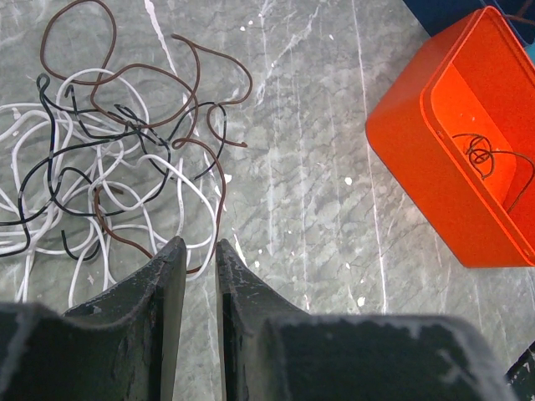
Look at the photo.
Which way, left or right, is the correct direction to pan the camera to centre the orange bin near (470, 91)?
Right.

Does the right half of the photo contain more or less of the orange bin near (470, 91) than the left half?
More.

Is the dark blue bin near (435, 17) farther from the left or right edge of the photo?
Left.

